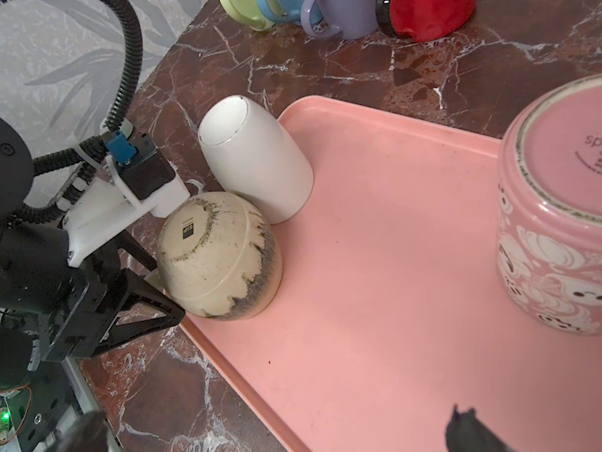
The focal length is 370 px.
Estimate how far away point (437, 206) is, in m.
0.303
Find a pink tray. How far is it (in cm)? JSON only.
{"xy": [391, 334], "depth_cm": 27.5}
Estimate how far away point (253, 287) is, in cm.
29.2
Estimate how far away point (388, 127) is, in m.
0.362
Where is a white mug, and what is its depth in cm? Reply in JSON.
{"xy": [262, 168], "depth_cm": 32.3}
